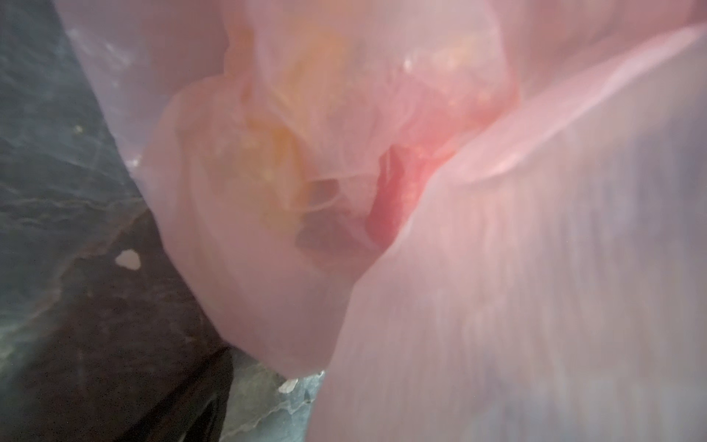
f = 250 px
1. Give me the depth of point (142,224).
81 mm
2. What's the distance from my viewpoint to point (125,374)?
80 mm
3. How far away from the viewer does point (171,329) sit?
87 mm
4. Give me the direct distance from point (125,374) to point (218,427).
34 mm
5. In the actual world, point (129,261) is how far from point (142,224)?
12 mm
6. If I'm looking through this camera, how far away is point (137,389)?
82 mm
